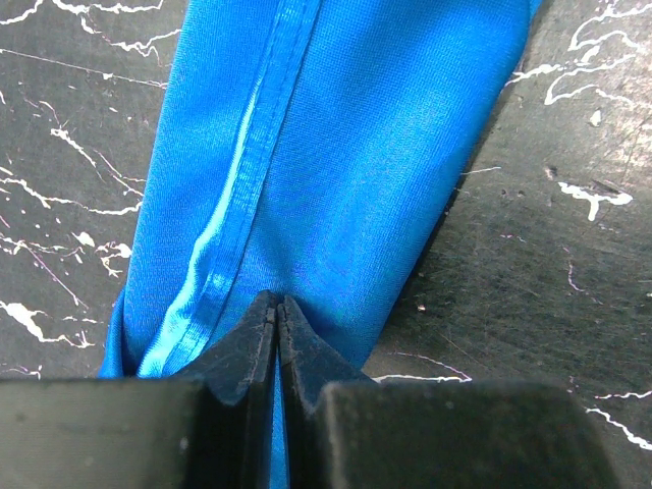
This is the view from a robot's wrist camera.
Input: How big is the gap between the gripper tips and the cloth @ (331,96)?
Output: around 6.8 centimetres
